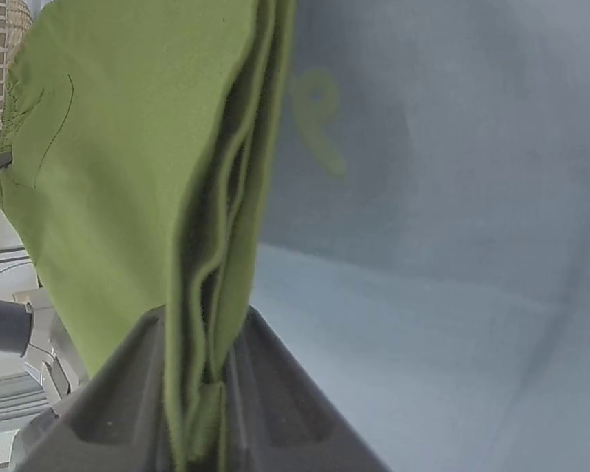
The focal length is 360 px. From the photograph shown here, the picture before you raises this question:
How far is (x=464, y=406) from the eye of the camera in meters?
0.107

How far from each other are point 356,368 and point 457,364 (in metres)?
0.036

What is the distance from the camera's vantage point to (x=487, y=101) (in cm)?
8.5

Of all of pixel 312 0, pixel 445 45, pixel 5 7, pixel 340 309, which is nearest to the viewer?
pixel 445 45

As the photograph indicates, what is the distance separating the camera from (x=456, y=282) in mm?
102

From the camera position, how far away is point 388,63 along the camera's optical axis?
9.9 cm

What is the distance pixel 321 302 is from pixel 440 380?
1.88 inches

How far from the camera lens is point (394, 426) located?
0.409ft

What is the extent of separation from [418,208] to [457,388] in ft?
0.178

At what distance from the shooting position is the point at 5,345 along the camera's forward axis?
43.4cm

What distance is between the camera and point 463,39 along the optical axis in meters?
0.083

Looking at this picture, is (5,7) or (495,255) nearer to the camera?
(495,255)

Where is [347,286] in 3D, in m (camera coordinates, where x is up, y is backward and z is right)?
(-0.017, -0.128, 0.018)

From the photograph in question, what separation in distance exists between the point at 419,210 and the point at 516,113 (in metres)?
0.037

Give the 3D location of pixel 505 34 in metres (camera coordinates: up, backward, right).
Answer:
(0.044, -0.077, 0.055)

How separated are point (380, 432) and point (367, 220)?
0.076 m

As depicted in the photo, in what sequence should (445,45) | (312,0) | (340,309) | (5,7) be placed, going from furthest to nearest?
(5,7) → (340,309) → (312,0) → (445,45)

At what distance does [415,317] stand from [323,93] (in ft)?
0.249

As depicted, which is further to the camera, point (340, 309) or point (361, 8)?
point (340, 309)

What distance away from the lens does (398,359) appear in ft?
0.392

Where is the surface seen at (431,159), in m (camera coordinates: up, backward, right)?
(0.019, -0.099, 0.038)

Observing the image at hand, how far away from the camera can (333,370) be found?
0.456ft
